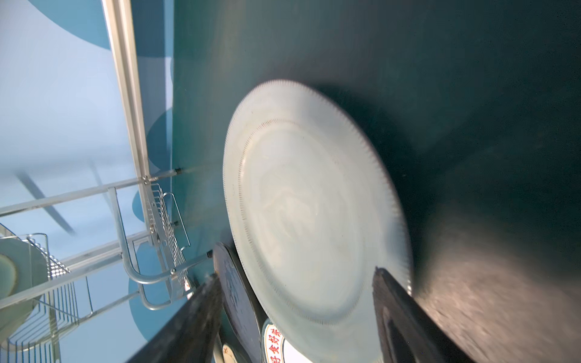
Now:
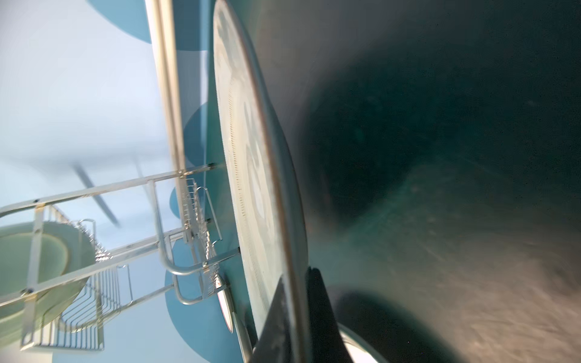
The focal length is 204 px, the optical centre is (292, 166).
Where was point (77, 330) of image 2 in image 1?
[29, 348]
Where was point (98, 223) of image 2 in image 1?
[50, 235]
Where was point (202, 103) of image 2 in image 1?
[168, 108]
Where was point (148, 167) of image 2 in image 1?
[106, 173]
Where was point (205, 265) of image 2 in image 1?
[173, 272]
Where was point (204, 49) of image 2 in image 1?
[169, 56]
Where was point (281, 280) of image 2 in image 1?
moved
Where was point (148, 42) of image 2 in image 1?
[106, 48]
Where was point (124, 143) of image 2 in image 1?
[79, 149]
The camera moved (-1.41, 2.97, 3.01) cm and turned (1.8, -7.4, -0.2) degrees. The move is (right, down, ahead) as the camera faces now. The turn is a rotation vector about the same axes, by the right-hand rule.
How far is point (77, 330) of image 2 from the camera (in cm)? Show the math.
Match in image 1: (29, 348)
Lens distortion: small, but non-square pixels can throw off triangulation
Estimated depth: about 49.4 cm
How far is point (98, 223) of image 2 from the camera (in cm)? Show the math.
Match in image 1: (50, 235)
Lens distortion: small
With the camera's turn undone = (50, 235) rotated by (-1.8, 7.4, 0.2) degrees = (103, 232)
Disparity in y = 232 - 223 = 9 px, too small to triangulate
Estimated depth: about 64.2 cm
